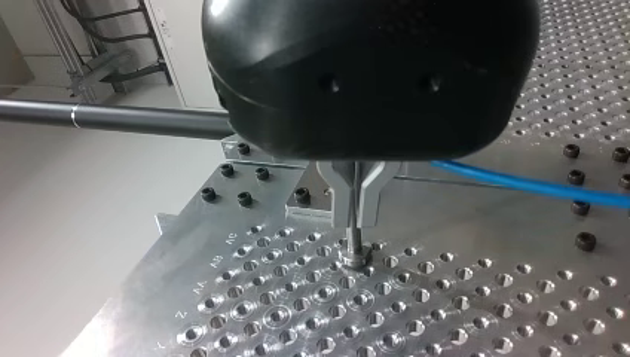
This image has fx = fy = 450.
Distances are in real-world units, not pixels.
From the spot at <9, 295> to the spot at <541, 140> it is 4.9 ft.
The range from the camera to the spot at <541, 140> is 1.1 ft.
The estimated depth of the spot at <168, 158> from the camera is 5.8 ft.
